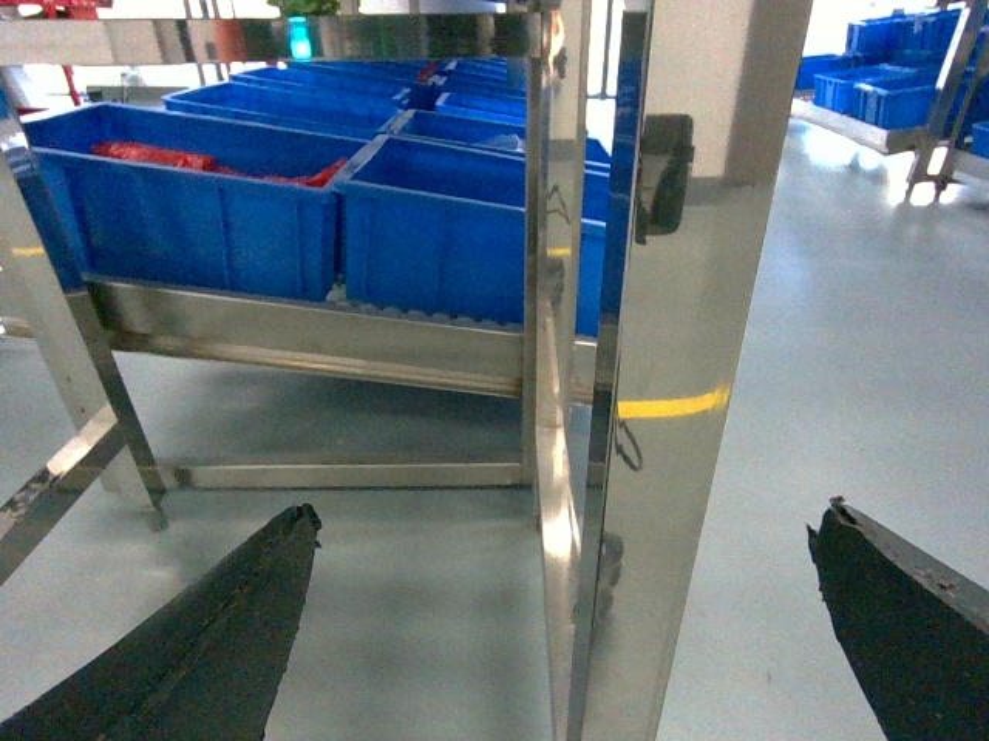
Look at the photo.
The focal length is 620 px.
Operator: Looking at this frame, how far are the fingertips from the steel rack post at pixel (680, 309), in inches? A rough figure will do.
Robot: 4
